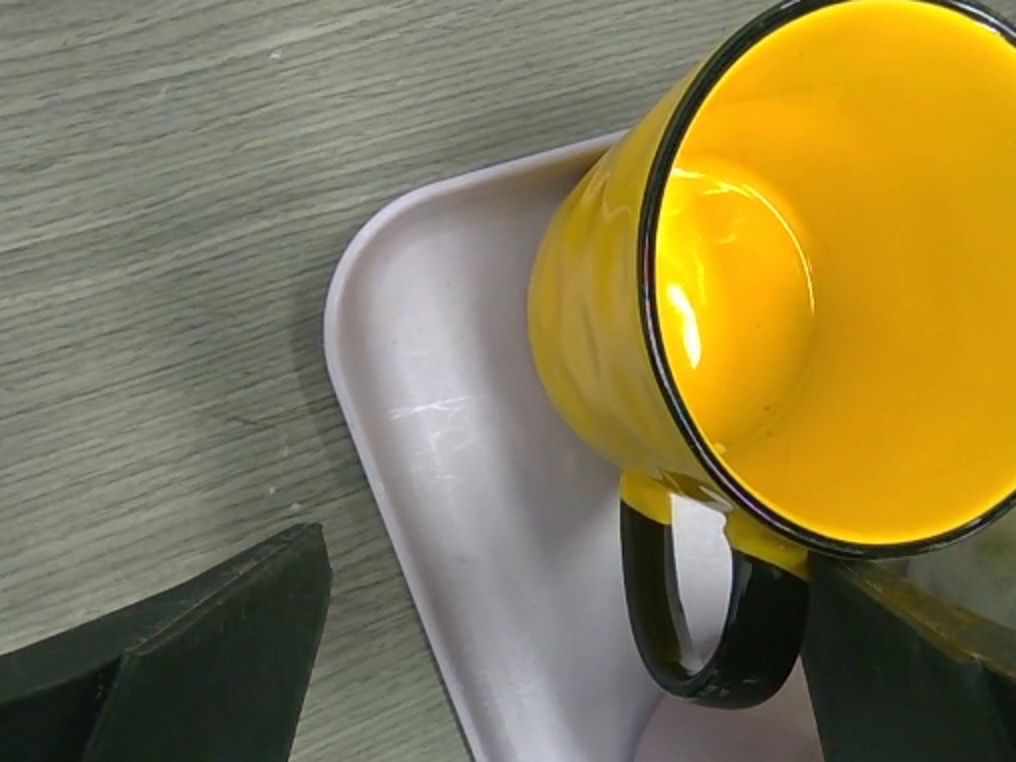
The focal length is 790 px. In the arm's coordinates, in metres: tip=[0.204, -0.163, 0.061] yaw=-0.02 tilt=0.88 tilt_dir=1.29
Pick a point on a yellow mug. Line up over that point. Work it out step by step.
Yellow mug: at (869, 273)
Going straight down, the gripper lands at: (503, 515)
Gap right in the image ≈ 0.077 m
Gap up in the image ≈ 0.058 m
Image right, in the arm's axes = (cos(yaw), sin(yaw)) = (cos(-0.02), sin(-0.02)) = (1.000, -0.020)
Image up, in the arm's axes = (-sin(yaw), cos(yaw)) = (0.020, 1.000)
Move = gap right * image right + gap up * image up = 0.077 * (1.000, -0.020) + 0.058 * (0.020, 1.000) = (0.078, 0.056) m
Target = tip + move = (0.204, -0.163) + (0.078, 0.056) = (0.282, -0.107) m
Length of the move = sqrt(0.078^2 + 0.056^2) = 0.096 m
Already lined up (within 0.02 m)? 0.096 >= 0.02, so no
